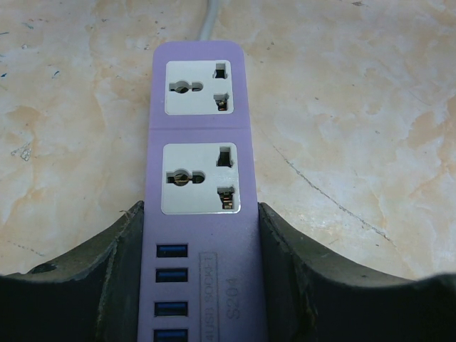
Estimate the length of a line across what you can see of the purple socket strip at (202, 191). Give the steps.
Real size ≈ 4.8 cm
Edge pixels: (145, 191), (256, 191)
Size in the image = 256 - 145 = 111 px
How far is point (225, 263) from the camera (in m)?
0.121
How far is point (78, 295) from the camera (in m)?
0.062
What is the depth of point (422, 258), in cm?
15.1
